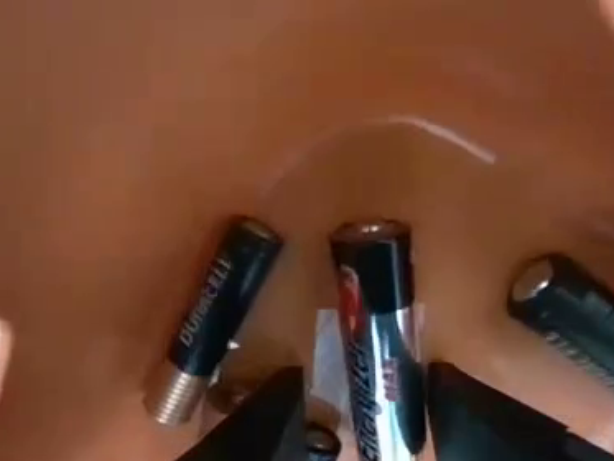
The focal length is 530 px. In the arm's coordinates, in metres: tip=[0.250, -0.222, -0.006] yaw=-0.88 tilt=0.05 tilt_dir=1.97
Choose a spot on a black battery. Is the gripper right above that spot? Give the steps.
Black battery: at (379, 349)
Spot straight below the gripper: (364, 384)
Offset right in the image ~ 0.001 m
Offset up in the image ~ 0.014 m
Image right, in the arm's axes = (cos(yaw), sin(yaw)) = (cos(-0.88), sin(-0.88)) = (0.637, -0.771)
Image up, in the arm's axes = (-sin(yaw), cos(yaw)) = (0.771, 0.637)
Move = offset right * image right + offset up * image up = 0.001 * (0.637, -0.771) + 0.014 * (0.771, 0.637) = (0.011, 0.008) m
New position = tip + move = (0.250, -0.222) + (0.011, 0.008) = (0.261, -0.214) m
Distance to move = sqrt(0.011**2 + 0.008**2) = 0.014 m
Lined up (within 0.02 m)? 0.014 < 0.02, so yes
